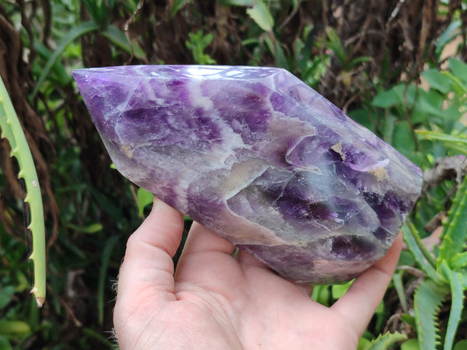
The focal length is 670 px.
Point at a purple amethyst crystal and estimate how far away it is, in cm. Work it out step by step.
Pixel: (256, 163)
Edges: (74, 75), (398, 229)
Span in the image = √((398 - 74)² + (229 - 75)²) = 359 px
True span ≈ 15.0 cm
Depth = focal length × true span / span in the image = 670 × 15.0 / 359 = 28.0 cm
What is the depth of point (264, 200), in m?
0.28
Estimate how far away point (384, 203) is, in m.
0.29
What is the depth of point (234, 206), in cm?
28.2
